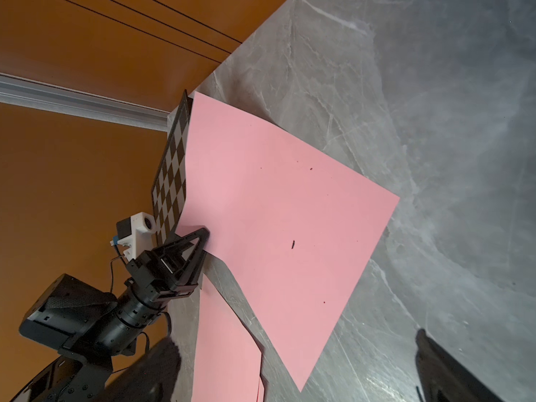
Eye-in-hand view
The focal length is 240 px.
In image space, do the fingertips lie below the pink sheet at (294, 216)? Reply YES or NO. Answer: YES
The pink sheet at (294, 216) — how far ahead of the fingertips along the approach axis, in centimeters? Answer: about 17 centimeters
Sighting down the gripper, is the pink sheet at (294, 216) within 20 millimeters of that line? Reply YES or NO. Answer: NO
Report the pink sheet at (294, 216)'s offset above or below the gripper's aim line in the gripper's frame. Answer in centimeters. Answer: down 3 centimeters
